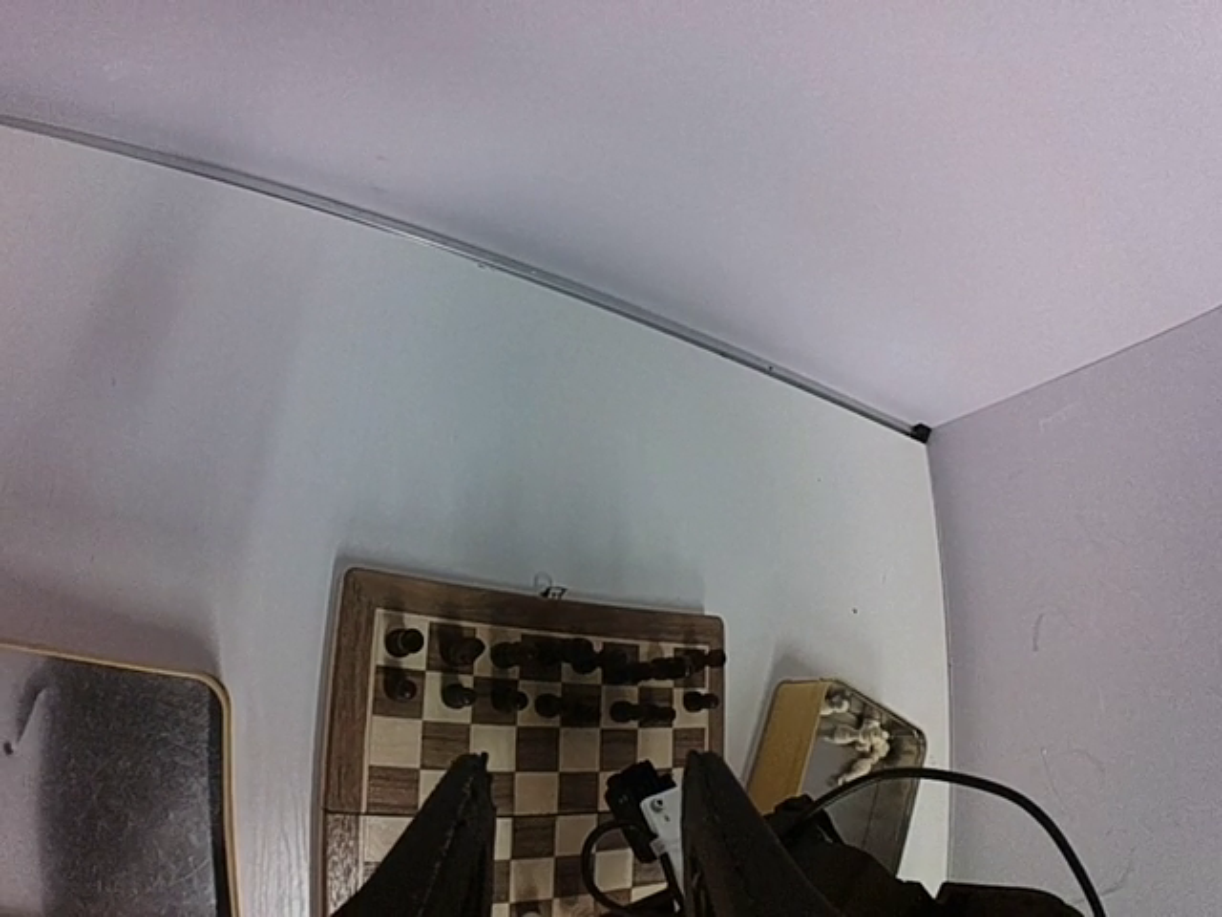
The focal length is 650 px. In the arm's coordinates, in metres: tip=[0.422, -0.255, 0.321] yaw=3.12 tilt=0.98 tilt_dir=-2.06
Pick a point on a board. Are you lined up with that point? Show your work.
Board: at (388, 749)
Spot straight below the gripper: (291, 705)
Error right in the image ≈ 0.053 m
Error up in the image ≈ -0.020 m
Image right, in the arm's axes = (cos(yaw), sin(yaw)) = (cos(3.12), sin(3.12)) = (-1.000, 0.022)
Image up, in the arm's axes = (-sin(yaw), cos(yaw)) = (-0.022, -1.000)
Move = error right * image right + error up * image up = 0.053 * (-1.000, 0.022) + (-0.020) * (-0.022, -1.000) = (-0.053, 0.021) m
New position = tip + move = (0.422, -0.255) + (-0.053, 0.021) = (0.369, -0.234) m
Length of the move = sqrt((-0.053)^2 + 0.021^2) = 0.057 m
Lined up (within 0.02 m)? 0.057 >= 0.02, so no
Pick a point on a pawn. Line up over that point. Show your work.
Pawn: at (455, 696)
Spot straight below the gripper: (291, 705)
Error right in the image ≈ 0.091 m
Error up in the image ≈ 0.015 m
Image right, in the arm's axes = (cos(yaw), sin(yaw)) = (cos(3.12), sin(3.12)) = (-1.000, 0.022)
Image up, in the arm's axes = (-sin(yaw), cos(yaw)) = (-0.022, -1.000)
Move = error right * image right + error up * image up = 0.091 * (-1.000, 0.022) + 0.015 * (-0.022, -1.000) = (-0.091, -0.013) m
New position = tip + move = (0.422, -0.255) + (-0.091, -0.013) = (0.331, -0.268) m
Length of the move = sqrt((-0.091)^2 + (-0.013)^2) = 0.092 m
Already lined up (within 0.02 m)? 0.092 >= 0.02, so no
